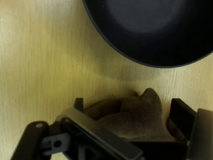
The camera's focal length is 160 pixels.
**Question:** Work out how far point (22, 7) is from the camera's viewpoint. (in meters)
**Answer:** ~0.176 meters

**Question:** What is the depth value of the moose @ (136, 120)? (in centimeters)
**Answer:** ~18.3 centimeters

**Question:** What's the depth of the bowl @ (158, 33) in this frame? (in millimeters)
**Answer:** ~207 millimeters

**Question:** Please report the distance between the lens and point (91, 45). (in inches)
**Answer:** ~8.0 inches

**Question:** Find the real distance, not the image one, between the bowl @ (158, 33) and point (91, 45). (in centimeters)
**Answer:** ~8.4 centimeters

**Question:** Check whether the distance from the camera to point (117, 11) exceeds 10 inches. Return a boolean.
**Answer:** false

